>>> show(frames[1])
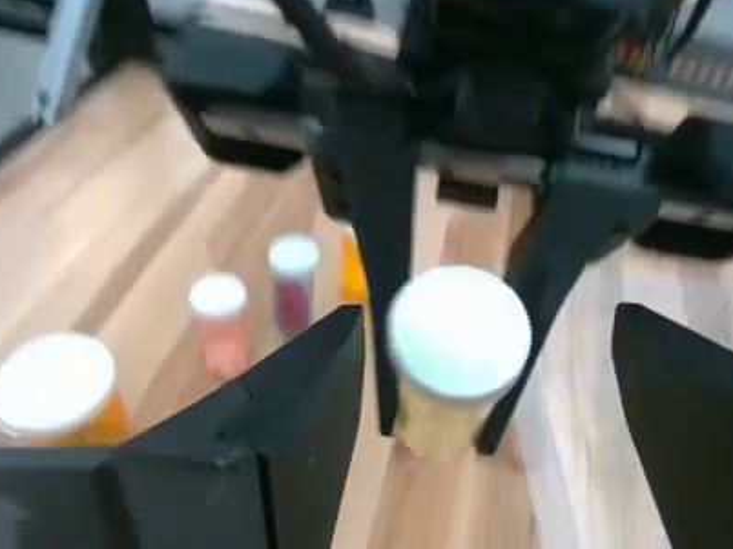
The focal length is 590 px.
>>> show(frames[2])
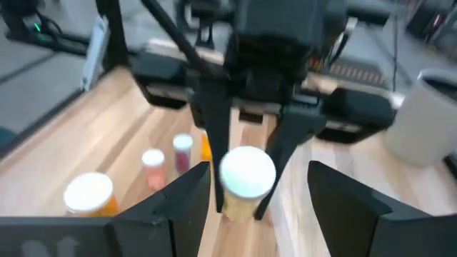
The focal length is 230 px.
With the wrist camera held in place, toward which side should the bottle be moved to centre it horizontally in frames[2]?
Right.
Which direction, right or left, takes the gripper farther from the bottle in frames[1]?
Right.
